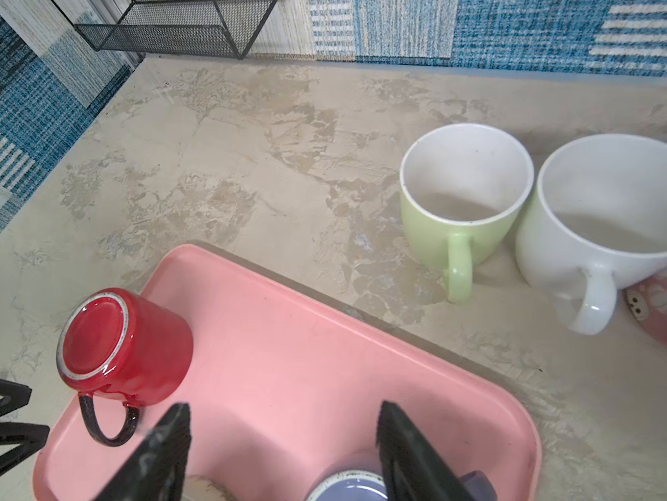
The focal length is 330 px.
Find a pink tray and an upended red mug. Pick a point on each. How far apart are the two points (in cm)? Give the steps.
Pink tray: at (294, 371), depth ≈ 29.9 cm
Upended red mug: at (124, 345), depth ≈ 26.5 cm
Difference across the image ≈ 14.1 cm
Depth difference = 29.9 - 26.5 = 3.4 cm
Total distance = √(difference across the image² + depth difference²) = √(14.1² + 3.4²) = 14.5 cm
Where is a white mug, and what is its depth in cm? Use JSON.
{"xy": [627, 204], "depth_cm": 22.9}
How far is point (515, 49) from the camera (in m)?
0.394
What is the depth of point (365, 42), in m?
0.473
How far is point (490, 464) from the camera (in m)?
0.230
